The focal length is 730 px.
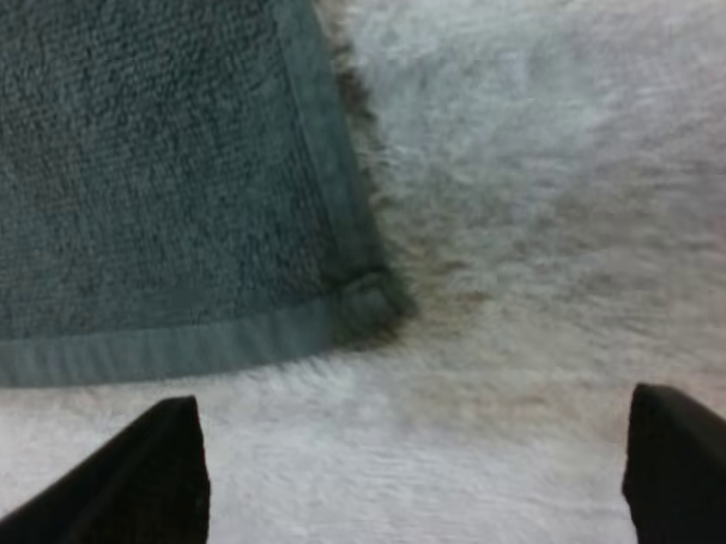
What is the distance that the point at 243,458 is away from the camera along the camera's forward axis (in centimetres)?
18.8

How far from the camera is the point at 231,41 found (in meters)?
0.157

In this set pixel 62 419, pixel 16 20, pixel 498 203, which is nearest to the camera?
pixel 498 203

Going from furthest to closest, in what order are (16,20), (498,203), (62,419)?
(62,419) > (16,20) > (498,203)

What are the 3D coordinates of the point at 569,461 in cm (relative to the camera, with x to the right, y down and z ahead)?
(4.3, 3.9, 15.0)

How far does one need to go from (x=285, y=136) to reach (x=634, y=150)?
0.071 meters

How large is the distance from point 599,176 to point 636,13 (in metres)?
0.028

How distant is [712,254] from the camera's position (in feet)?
0.426

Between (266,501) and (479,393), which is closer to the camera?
(479,393)

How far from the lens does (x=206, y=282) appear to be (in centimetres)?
17.8

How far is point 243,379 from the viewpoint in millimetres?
181

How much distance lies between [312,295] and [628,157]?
0.241 feet

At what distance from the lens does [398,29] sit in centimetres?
14.4

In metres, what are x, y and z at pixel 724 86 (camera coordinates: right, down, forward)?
(0.061, -0.031, 0.124)

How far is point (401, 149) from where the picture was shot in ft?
0.490

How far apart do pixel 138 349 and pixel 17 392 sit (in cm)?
5.2

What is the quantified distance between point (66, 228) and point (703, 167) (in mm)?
150

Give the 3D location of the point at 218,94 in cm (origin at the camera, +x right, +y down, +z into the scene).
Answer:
(-3.2, -3.9, 16.1)

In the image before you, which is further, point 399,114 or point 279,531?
point 279,531

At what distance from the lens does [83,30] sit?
170mm

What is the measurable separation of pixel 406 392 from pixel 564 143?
0.209 ft

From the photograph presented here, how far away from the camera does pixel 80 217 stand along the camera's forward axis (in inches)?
7.41
